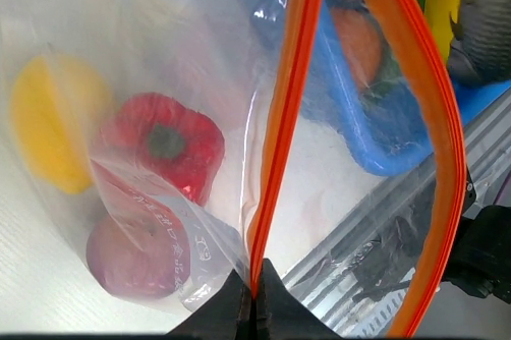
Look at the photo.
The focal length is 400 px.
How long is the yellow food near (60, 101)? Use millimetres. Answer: About 88 millimetres
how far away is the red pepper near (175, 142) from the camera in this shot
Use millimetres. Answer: About 299 millimetres
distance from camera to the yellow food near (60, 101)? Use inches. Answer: About 10.6 inches
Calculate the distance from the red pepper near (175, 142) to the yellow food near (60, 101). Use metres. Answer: About 0.082 metres
